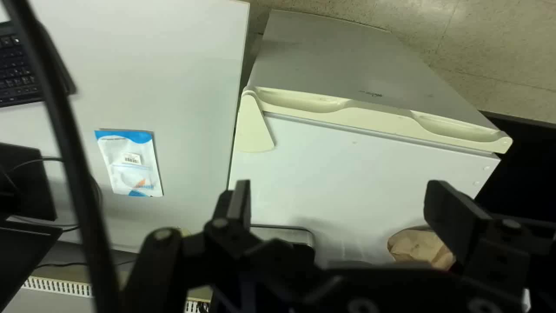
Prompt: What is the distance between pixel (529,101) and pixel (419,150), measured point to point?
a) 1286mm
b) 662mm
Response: a

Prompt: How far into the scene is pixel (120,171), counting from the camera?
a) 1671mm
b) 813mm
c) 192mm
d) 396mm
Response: b

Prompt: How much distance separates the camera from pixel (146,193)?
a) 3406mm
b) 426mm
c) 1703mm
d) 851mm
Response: d

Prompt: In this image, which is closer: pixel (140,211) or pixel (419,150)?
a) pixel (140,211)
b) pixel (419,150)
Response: b

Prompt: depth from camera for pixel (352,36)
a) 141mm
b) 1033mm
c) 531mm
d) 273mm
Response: b

